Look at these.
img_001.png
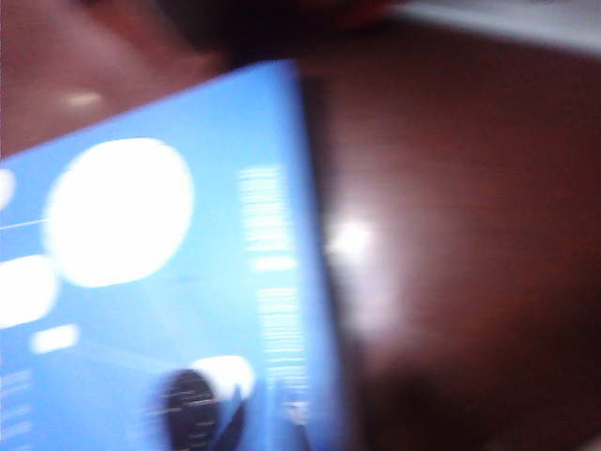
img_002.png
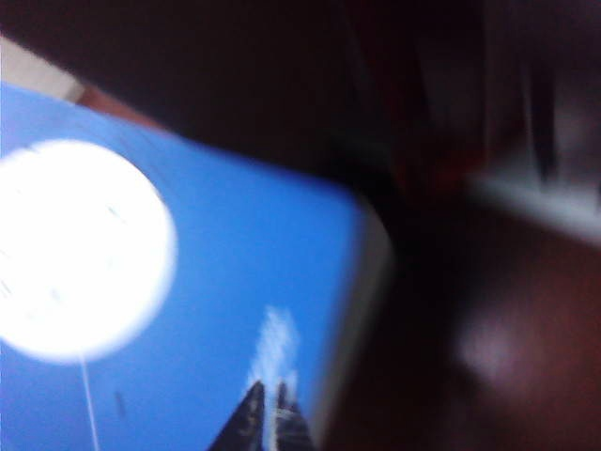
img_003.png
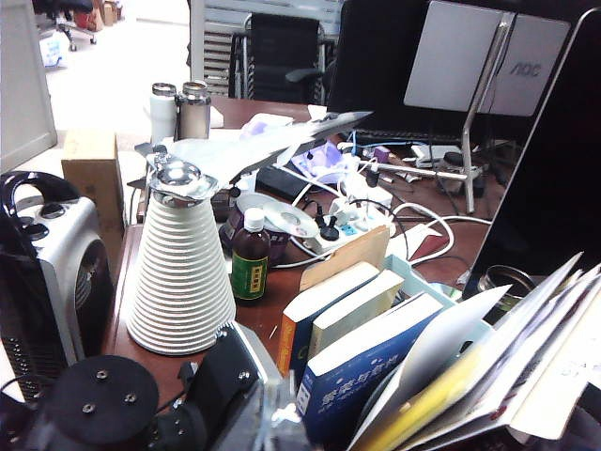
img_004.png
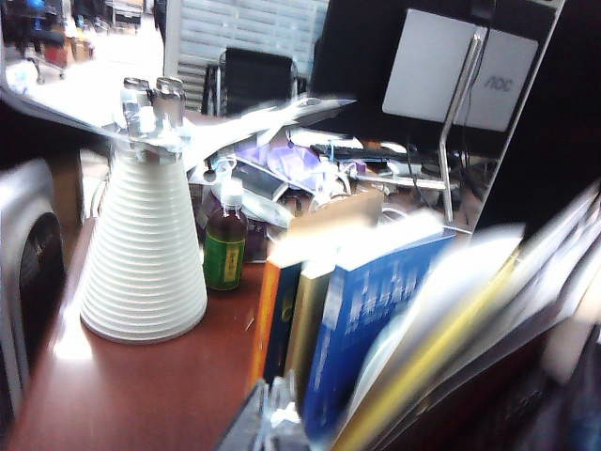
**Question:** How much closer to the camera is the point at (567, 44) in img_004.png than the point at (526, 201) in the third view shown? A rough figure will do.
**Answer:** 4 in

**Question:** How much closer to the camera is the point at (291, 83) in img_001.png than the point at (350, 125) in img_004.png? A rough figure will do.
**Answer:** 35 in

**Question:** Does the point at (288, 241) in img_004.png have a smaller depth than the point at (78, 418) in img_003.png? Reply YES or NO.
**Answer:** NO

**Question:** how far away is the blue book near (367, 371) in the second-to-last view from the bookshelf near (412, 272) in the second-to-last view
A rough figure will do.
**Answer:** 9 in

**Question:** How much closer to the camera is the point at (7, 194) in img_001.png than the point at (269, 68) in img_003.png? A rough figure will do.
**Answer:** 90 in

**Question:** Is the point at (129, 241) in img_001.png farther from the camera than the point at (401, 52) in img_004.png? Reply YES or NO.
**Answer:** NO

